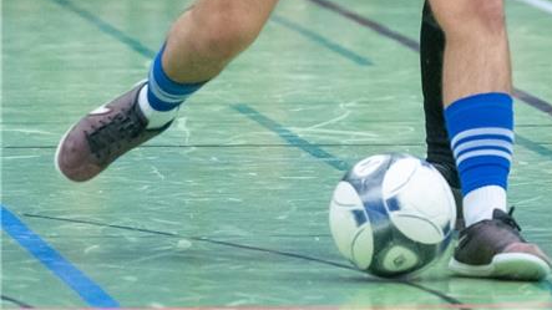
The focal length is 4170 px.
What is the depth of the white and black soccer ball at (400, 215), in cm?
859.4
